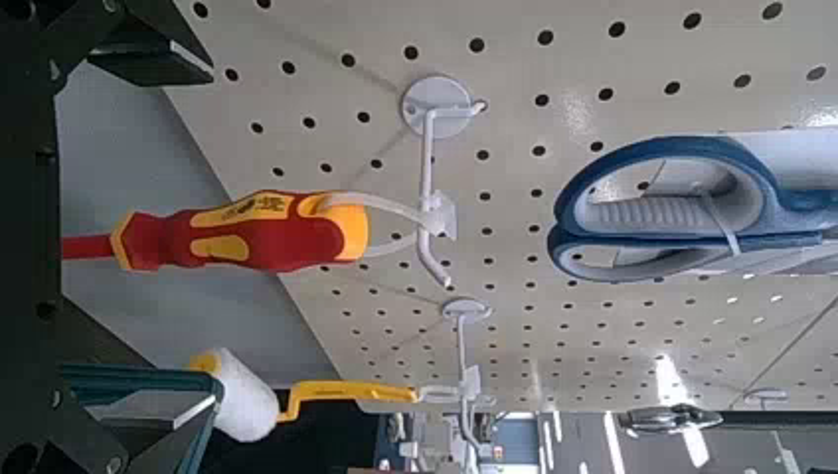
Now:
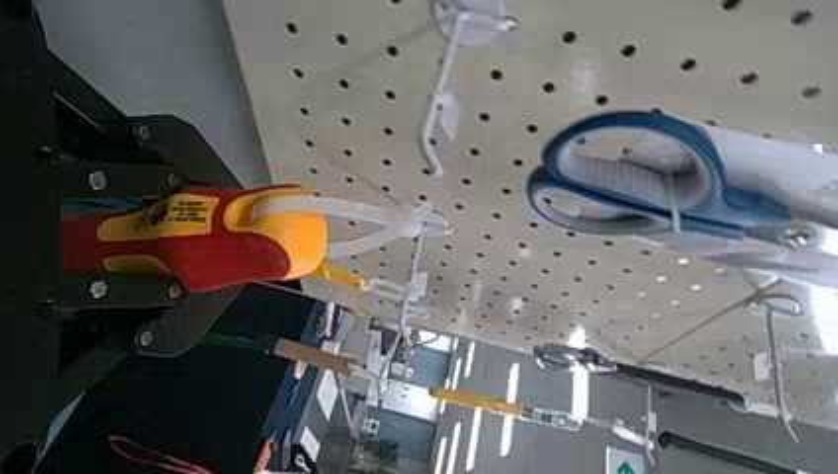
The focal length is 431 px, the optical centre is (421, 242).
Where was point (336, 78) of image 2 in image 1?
hidden
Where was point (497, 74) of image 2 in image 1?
[482, 153]
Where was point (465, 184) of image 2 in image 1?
[488, 264]
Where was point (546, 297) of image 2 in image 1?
[613, 350]
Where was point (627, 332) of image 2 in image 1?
[717, 364]
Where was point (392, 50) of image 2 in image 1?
[376, 163]
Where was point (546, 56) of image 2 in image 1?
[525, 123]
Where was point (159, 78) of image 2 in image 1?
hidden
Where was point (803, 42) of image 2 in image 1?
[790, 33]
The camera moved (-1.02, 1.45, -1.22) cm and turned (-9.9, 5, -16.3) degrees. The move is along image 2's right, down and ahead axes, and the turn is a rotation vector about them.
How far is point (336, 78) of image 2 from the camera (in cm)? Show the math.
In image 1: hidden, so can't triangulate
Estimated depth ≈ 25.6 cm
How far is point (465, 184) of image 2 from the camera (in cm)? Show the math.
In image 1: (488, 264)
Lens distortion: small
Without the rotation = (488, 264) rotated by (9.9, -5, 16.3) degrees = (452, 203)
Disparity in y = 203 − 184 = 19 px
Pixels from centre = 203 − 242 = -39 px
Depth = (focal length × move down − pixels from centre × move ahead) ÷ disparity = (431 × 1.45 − (-39) × (-1.22)) ÷ 19 = (624.95 − 47.58) ÷ 19 = 577.37 ÷ 19 = 30.4 cm
